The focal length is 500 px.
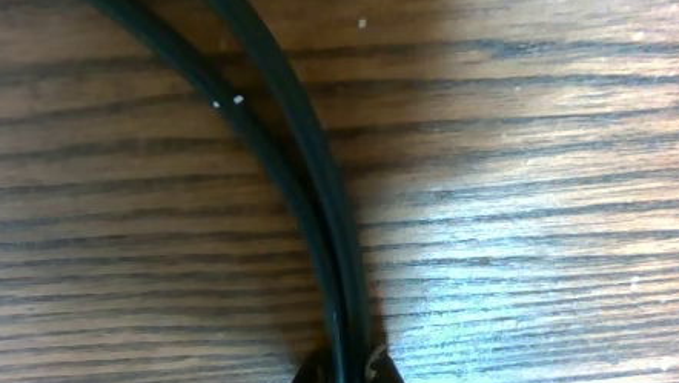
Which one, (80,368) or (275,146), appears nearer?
(275,146)

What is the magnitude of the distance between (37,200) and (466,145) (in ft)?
0.222

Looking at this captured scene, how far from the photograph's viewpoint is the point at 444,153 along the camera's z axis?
0.075 meters

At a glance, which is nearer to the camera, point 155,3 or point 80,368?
point 155,3

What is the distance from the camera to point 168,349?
0.309ft

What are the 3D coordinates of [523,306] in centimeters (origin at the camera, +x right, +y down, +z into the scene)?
(3.3, 2.1, 8.8)

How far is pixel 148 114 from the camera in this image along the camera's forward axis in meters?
0.074

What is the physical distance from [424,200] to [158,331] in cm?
5.4

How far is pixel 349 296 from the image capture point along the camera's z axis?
86 mm

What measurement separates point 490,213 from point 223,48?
0.048 meters

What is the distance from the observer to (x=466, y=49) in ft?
0.224

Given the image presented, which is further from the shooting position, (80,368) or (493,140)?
(80,368)

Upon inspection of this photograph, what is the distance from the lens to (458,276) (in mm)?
85

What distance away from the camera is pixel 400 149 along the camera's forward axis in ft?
0.247

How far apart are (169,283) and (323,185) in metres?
0.034

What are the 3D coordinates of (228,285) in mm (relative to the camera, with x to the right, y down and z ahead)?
(-19, 16, 87)

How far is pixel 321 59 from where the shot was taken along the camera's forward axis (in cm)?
6.9

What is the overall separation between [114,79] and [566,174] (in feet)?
0.224

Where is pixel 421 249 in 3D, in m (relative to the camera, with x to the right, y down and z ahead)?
(0.014, 0.010, 0.083)

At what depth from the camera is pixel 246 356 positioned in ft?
0.310

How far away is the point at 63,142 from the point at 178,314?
1.38 inches
